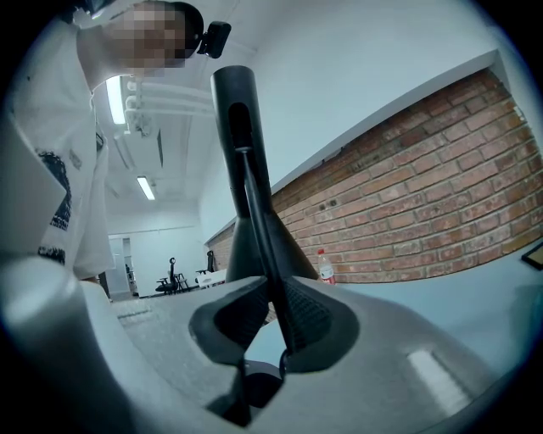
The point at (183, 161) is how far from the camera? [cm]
228.6 cm.
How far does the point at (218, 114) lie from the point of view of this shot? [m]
0.100 m.
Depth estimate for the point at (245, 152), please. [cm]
11.4 cm.
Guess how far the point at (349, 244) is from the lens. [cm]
57.6 cm.
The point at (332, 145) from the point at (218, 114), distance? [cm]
54.5 cm.
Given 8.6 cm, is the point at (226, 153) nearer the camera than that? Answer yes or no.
No.
